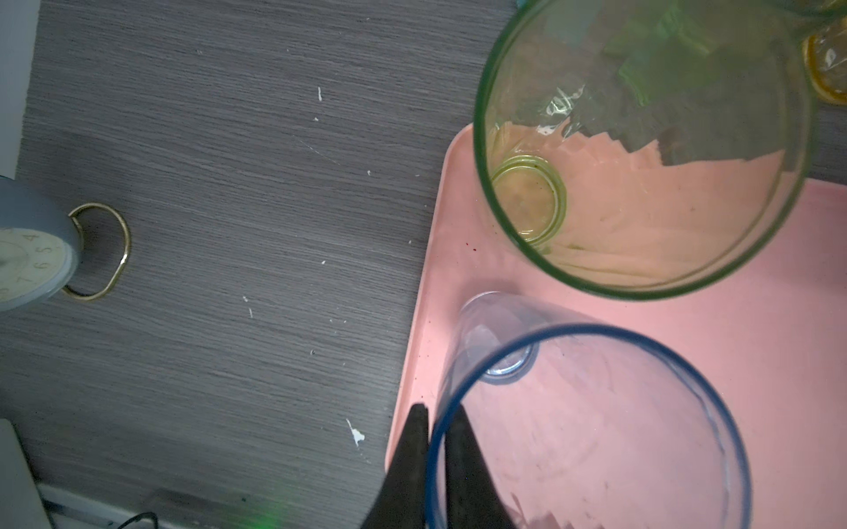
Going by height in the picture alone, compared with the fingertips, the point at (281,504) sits lower.
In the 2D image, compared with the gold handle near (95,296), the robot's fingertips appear lower.
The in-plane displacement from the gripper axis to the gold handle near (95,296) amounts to 0.270 m to the left and 0.047 m down.
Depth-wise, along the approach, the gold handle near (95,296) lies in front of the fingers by 0.140 m.
